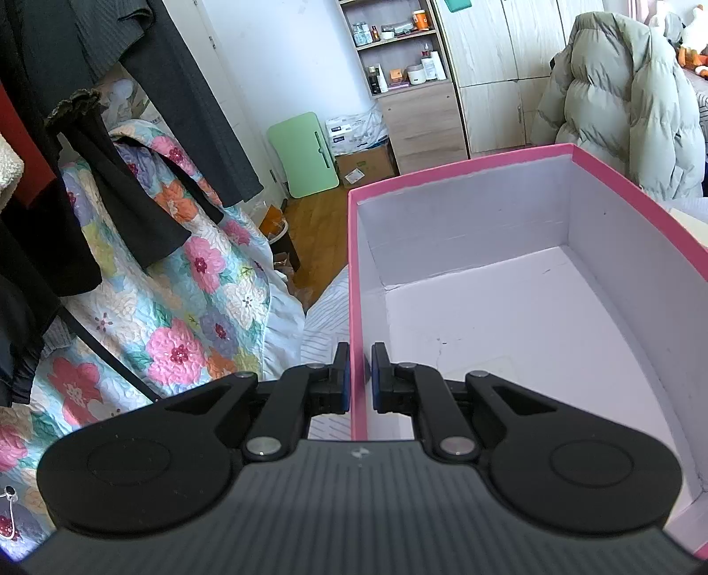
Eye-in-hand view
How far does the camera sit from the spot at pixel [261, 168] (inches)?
I'd say 82.4 inches.
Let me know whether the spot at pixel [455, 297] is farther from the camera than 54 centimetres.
No.
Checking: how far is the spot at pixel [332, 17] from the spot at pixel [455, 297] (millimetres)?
Estimated: 2052 millimetres.
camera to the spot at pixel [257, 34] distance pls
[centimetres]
Maybe 164.1 centimetres.
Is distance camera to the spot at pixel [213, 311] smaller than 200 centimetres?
Yes.
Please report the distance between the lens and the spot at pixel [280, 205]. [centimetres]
Close to 229.8 centimetres.
